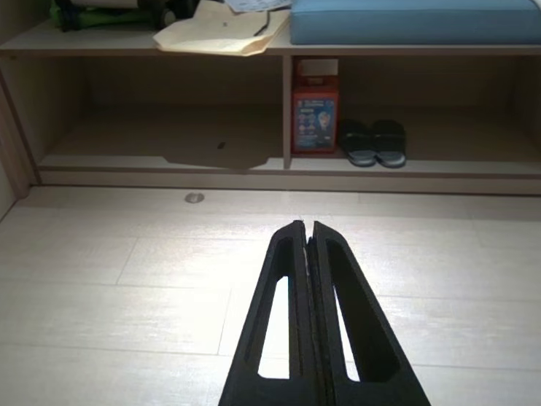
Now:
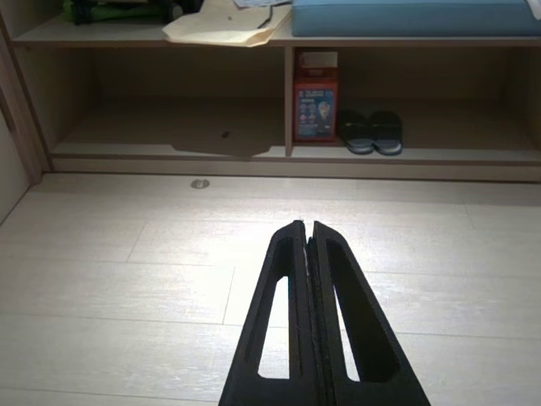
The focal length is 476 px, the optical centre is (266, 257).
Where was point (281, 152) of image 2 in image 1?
[279, 164]
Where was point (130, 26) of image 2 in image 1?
[120, 33]
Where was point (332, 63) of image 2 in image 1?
[333, 71]
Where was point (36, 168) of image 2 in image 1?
[23, 181]
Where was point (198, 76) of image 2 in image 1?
[192, 83]
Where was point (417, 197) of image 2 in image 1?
[422, 213]
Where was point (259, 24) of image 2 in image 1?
[256, 31]
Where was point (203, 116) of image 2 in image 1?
[197, 126]
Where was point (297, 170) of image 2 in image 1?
[296, 183]
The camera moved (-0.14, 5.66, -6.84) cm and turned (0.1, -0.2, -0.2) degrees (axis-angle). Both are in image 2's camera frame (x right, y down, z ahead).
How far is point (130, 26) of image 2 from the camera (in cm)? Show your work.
Match in image 1: (120, 33)
Lens distortion: small
With the camera's turn undone = (120, 33) rotated by (-0.1, 0.2, 0.2) degrees = (123, 34)
Disparity in y = 34 - 26 = 8 px, too small to triangulate
Depth: about 140.1 cm
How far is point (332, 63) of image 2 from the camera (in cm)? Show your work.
Match in image 1: (333, 71)
Lens distortion: small
With the camera's turn undone = (333, 71) rotated by (-0.1, 0.2, 0.2) degrees = (335, 72)
Disparity in y = 72 - 63 = 9 px, too small to triangulate
Depth: about 153.3 cm
